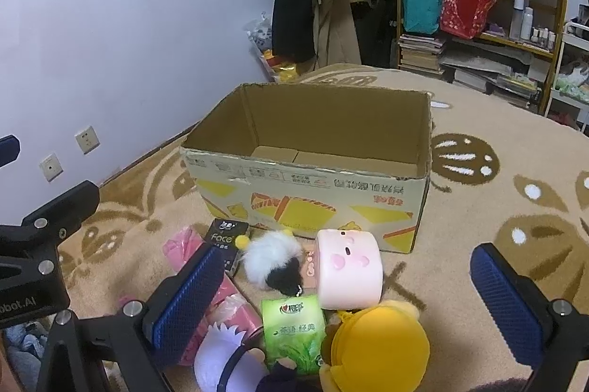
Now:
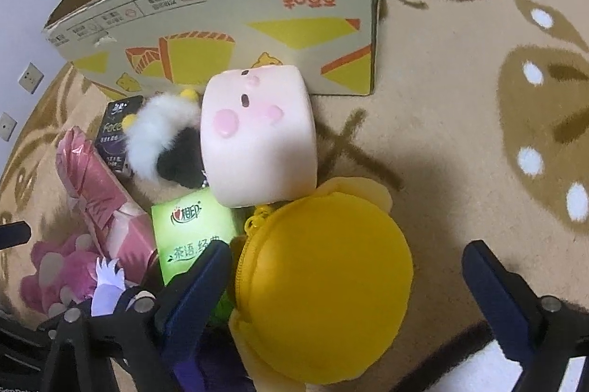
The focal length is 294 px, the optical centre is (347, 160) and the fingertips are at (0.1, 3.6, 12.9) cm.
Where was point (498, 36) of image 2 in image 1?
[498, 210]
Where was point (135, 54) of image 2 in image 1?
[260, 197]
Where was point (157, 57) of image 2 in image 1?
[276, 205]
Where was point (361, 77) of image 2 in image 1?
[406, 243]
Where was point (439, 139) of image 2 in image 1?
[451, 281]
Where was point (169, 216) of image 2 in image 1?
[278, 308]
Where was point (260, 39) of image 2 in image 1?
[352, 213]
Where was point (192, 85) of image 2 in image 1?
[292, 228]
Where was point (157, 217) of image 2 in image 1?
[267, 307]
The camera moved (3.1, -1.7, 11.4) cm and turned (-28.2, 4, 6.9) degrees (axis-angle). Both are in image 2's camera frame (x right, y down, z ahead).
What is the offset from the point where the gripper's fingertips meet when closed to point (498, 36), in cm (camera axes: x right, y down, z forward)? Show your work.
Match in image 1: (498, 210)
Lens distortion: too large to triangulate
Estimated depth ≈ 20.7 cm
Right of the camera ≈ 12.7 cm
Down from the camera ≈ -10.5 cm
From the fingertips = (right, down, depth) − fingertips = (12.7, -10.5, 20.7) − (0.1, 3.6, 12.9) = (12.6, -14.1, 7.8) cm
Between the fingers? no
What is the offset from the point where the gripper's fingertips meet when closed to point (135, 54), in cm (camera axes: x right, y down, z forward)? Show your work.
Match in image 1: (260, 197)
Lens distortion: too large to triangulate
Estimated depth ≈ 14.8 cm
Right of the camera ≈ -14.1 cm
Down from the camera ≈ -7.1 cm
From the fingertips = (right, down, depth) − fingertips = (-14.1, -7.1, 14.8) − (0.1, 3.6, 12.9) = (-14.2, -10.7, 1.9) cm
Between the fingers? no
